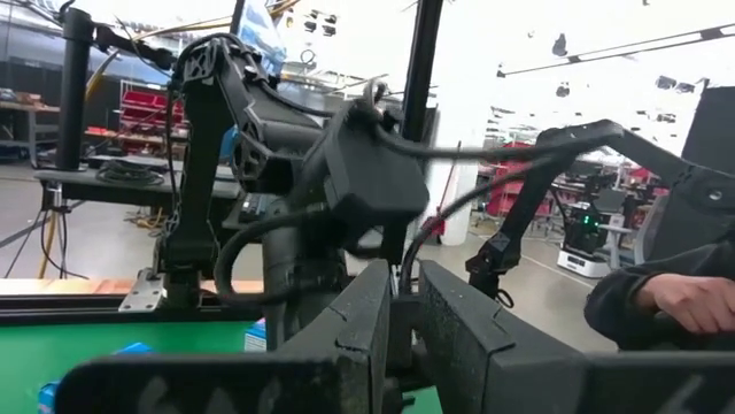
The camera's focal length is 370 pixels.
1. I'd like the distance from the camera to pixel (138,375). Measure in centimetres.
around 4 centimetres
2. Estimate depth: pixel (441,242). Measure in centimetres.
around 450 centimetres
3. Between pixel (430,67) and pixel (558,71), how much farther out is the latter in centimetres?
around 368 centimetres
